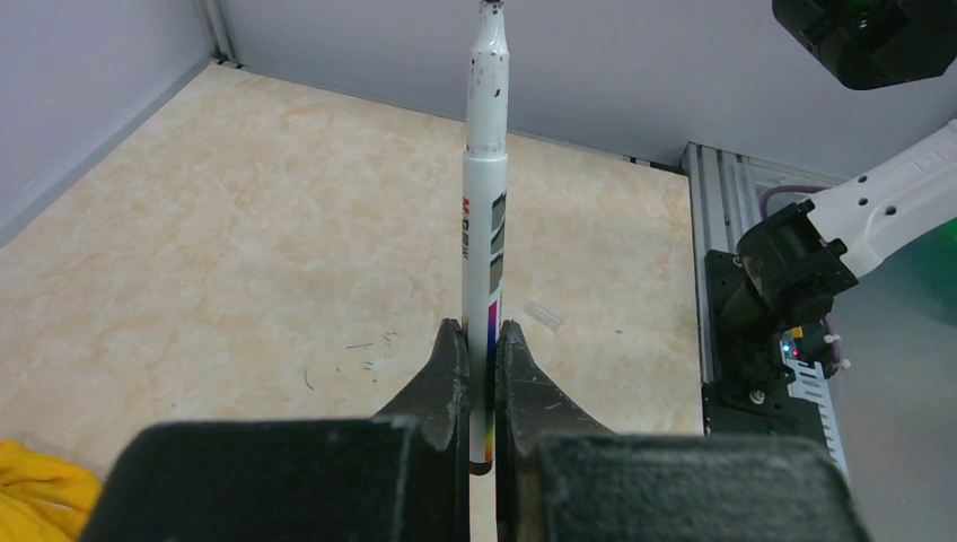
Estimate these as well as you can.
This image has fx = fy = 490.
1. What is the fingertip distance to the pen? (in centimetres) Just the number.
5.0
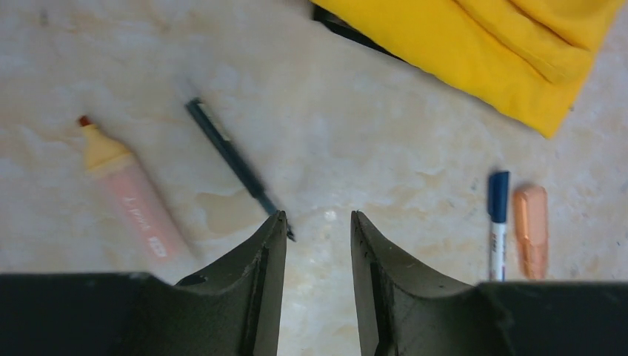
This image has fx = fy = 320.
2. What is the fingertip distance to the uncapped orange marker @ (130, 191)? (in centimetres) Just the number.
10.3
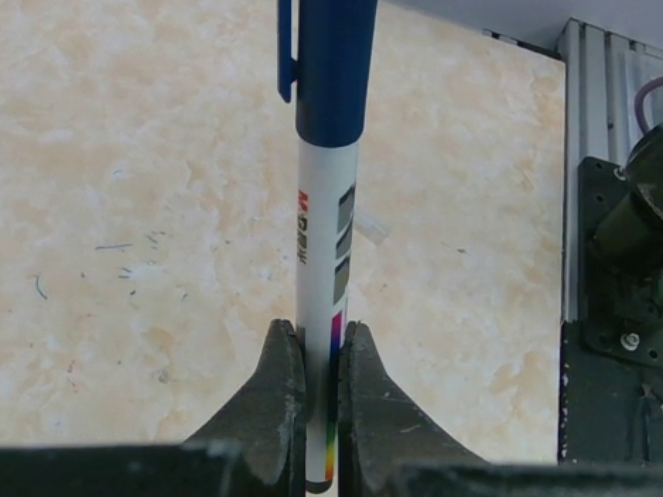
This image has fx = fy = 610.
3. What is the fingertip distance to the dark blue cap @ (337, 20)? (in centimetres) Just the number.
8.5
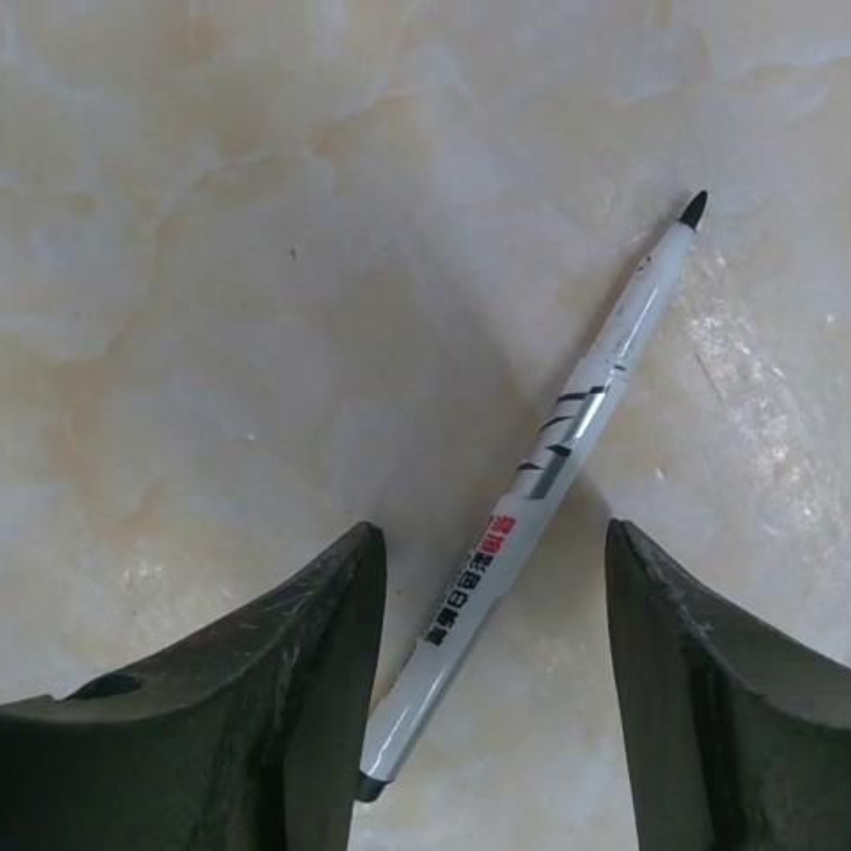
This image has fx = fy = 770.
4. What is the fingertip distance to the thin silver-white pen @ (545, 461)? (in centimetres) Just the number.
1.8
